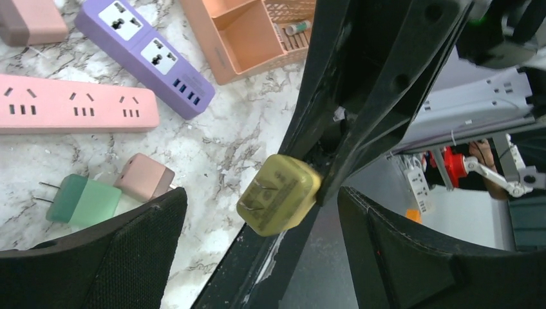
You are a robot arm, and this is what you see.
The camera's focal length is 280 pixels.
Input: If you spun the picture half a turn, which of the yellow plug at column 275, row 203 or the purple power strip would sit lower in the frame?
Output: the purple power strip
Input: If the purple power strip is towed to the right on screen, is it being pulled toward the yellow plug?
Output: yes
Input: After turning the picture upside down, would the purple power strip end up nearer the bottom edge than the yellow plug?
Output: yes
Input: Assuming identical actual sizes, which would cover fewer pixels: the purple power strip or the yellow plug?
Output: the purple power strip
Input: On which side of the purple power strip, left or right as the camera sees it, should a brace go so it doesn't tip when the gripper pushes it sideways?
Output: left
